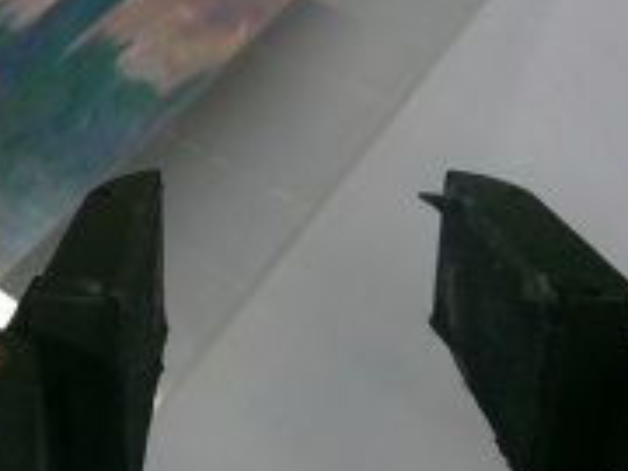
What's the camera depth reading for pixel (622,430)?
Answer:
77 millimetres
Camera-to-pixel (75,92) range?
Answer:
194 millimetres
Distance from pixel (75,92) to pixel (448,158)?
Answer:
110 millimetres
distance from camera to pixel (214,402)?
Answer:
201 millimetres
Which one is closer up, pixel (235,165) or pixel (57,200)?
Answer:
Pixel (57,200)
